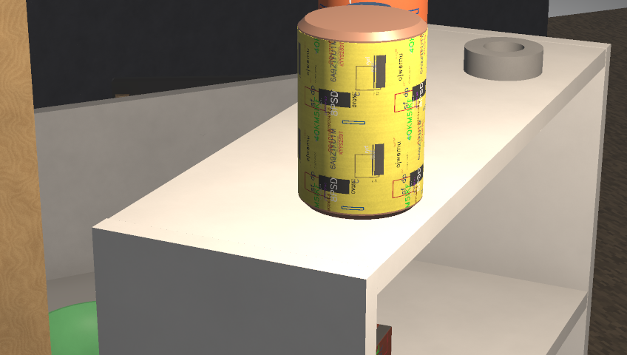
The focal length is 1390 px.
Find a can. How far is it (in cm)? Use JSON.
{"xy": [361, 110], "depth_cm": 76.7}
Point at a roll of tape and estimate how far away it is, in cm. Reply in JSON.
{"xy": [503, 58], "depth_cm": 105.6}
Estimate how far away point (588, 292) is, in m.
1.232
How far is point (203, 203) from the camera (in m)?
0.818
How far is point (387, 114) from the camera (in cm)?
77.1
